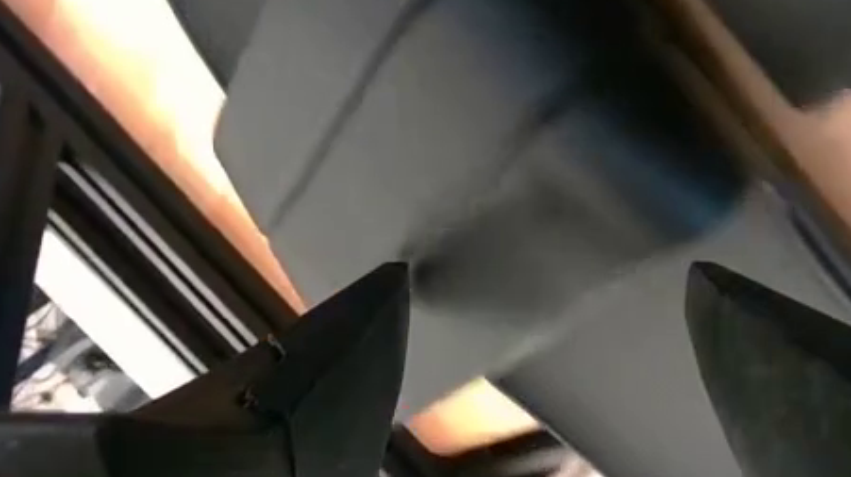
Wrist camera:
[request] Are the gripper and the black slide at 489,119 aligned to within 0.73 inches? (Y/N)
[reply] N
